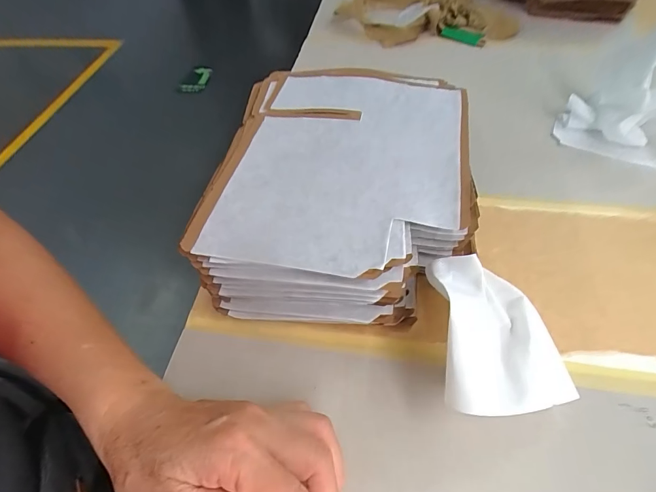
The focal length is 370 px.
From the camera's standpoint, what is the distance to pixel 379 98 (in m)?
0.367

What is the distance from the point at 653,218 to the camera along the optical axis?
35.2cm

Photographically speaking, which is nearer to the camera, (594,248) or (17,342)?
(17,342)

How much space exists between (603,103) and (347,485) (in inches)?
19.15

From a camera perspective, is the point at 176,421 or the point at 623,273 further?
the point at 623,273

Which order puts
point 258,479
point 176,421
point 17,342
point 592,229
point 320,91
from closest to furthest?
point 258,479 < point 176,421 < point 17,342 < point 592,229 < point 320,91

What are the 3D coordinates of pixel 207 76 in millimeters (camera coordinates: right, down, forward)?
(-605, -848, 1850)

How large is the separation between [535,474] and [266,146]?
0.308m

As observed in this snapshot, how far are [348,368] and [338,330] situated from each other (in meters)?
0.030

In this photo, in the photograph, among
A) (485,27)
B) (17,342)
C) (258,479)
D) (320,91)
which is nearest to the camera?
(258,479)

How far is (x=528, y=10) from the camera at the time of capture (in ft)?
2.065

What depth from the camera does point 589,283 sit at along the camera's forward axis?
32.1cm

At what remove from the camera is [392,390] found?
27.5 cm

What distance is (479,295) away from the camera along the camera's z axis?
0.840ft

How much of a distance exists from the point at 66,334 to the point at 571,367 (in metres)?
0.355

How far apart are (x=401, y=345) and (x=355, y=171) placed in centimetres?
14.5

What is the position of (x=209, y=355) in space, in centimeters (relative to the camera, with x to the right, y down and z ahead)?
(-9.8, 9.0, 30.6)

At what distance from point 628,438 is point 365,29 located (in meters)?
0.629

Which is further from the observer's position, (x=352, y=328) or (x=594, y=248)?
(x=594, y=248)

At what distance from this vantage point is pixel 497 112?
653 millimetres

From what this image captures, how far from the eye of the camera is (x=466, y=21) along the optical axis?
0.615m

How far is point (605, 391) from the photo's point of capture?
0.857 ft

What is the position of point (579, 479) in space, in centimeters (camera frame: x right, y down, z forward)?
(15.6, 14.5, 23.0)
